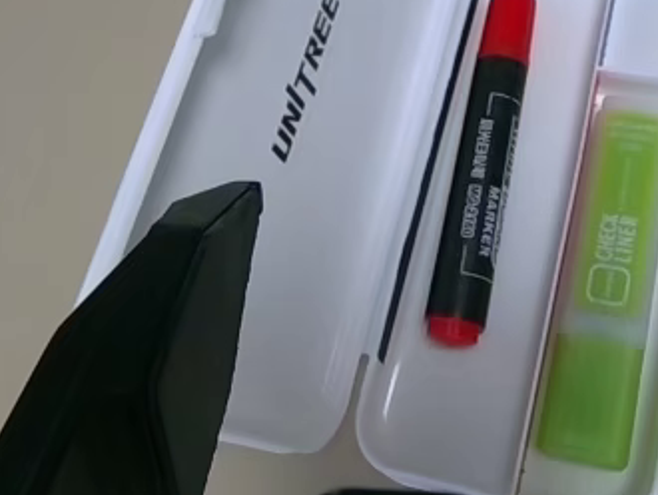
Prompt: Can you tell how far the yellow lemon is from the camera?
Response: Yellow lemon not visible

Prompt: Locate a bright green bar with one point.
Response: column 607, row 290

